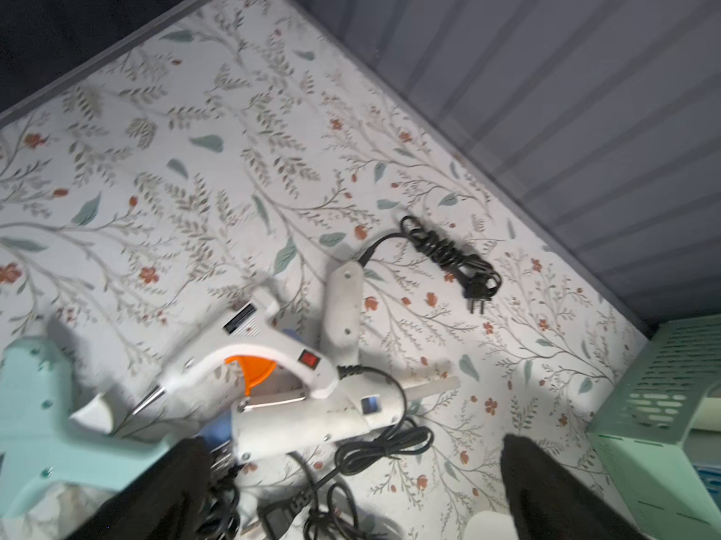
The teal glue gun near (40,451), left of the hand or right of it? Aligning the TCP with the teal glue gun near (40,451) requires a shift to the left.
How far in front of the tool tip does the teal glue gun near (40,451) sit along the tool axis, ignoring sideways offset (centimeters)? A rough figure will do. The teal glue gun near (40,451) lies ahead of the gripper tips, along the gripper axis, by 7 centimeters.
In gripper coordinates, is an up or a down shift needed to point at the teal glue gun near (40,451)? For pointing at the teal glue gun near (40,451), the required vertical shift in the tool frame is down.
